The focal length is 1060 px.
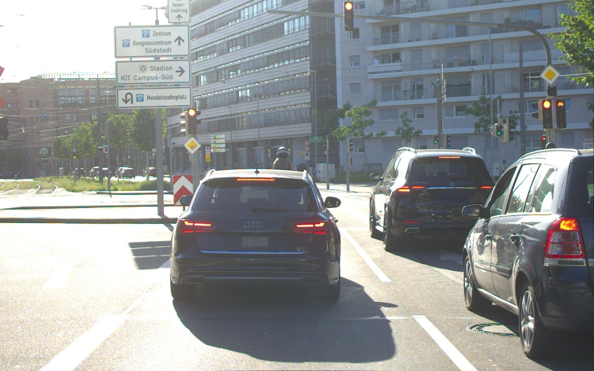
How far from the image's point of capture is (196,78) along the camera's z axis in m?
27.9

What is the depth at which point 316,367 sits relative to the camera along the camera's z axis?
7.82 meters

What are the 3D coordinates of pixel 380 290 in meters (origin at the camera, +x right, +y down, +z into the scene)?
(1.03, 1.29, 12.74)

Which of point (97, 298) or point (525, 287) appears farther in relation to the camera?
point (97, 298)

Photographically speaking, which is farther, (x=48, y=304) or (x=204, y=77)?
(x=204, y=77)

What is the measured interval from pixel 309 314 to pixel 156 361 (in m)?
2.87

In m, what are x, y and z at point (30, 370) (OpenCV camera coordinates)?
(-1.94, 1.38, 7.79)

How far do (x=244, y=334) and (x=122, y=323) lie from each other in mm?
1394

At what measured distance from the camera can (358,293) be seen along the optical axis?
40.2ft

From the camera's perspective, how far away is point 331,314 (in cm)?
1066

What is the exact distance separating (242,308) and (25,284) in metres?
4.07

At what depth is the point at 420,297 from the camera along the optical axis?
11948 millimetres

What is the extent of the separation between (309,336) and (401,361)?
1.37 meters

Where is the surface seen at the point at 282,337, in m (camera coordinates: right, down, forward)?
(-0.11, 1.34, 9.17)

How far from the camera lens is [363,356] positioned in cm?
836

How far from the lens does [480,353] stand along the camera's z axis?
8385 millimetres

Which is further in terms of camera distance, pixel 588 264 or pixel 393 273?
pixel 393 273

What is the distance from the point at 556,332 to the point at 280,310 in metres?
3.74

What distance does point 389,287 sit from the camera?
1297 cm

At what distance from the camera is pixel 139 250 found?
1846 cm

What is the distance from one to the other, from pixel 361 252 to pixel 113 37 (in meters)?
12.7

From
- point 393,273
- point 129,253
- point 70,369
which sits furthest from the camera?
point 129,253

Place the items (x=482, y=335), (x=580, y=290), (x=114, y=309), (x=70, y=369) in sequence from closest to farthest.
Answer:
1. (x=580, y=290)
2. (x=70, y=369)
3. (x=482, y=335)
4. (x=114, y=309)
